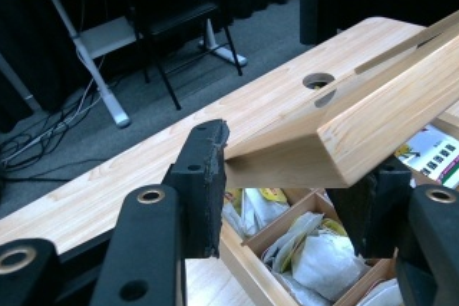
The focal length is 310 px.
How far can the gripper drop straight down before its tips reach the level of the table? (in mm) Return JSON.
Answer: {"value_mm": 193}
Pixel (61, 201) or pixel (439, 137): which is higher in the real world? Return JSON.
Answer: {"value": "pixel (439, 137)"}
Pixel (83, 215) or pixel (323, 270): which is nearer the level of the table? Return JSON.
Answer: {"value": "pixel (83, 215)"}
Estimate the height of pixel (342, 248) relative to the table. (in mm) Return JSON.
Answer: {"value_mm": 67}
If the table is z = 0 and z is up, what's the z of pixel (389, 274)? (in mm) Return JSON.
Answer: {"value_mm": 60}
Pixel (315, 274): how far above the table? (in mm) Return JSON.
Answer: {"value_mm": 54}
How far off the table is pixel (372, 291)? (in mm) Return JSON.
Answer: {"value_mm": 61}
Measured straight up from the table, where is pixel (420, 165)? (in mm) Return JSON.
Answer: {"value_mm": 65}
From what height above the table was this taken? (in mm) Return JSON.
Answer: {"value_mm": 263}
